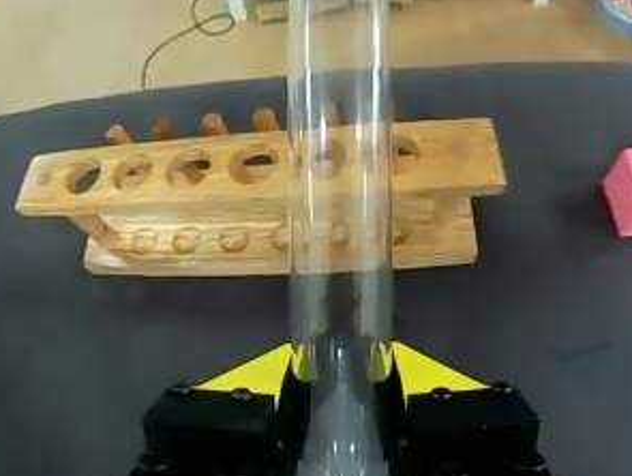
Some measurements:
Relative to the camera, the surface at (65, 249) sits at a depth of 11.4 in.
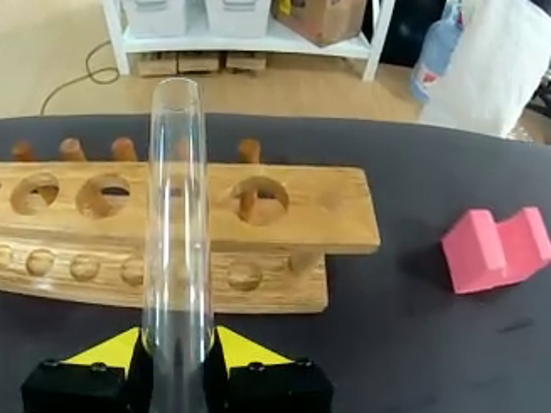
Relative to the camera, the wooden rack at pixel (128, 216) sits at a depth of 4.7 in.
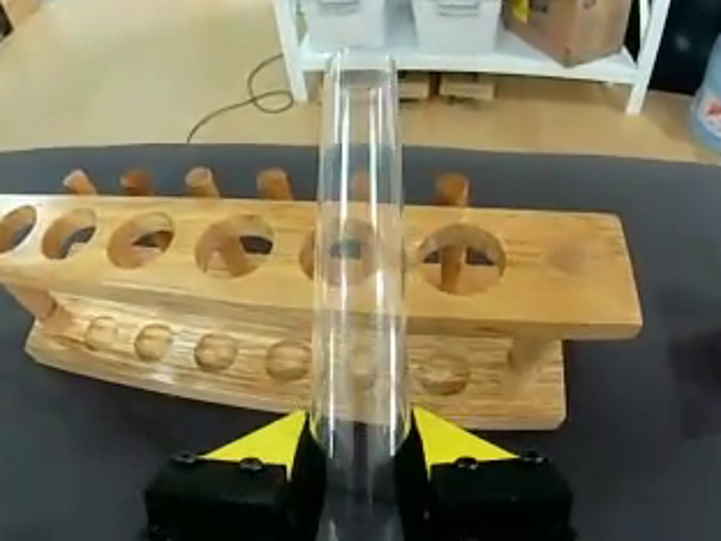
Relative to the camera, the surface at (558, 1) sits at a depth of 45.4 in.
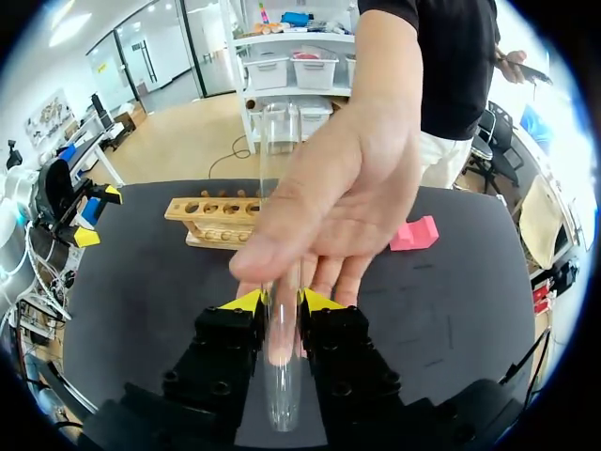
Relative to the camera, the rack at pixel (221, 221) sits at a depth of 9.6 in.
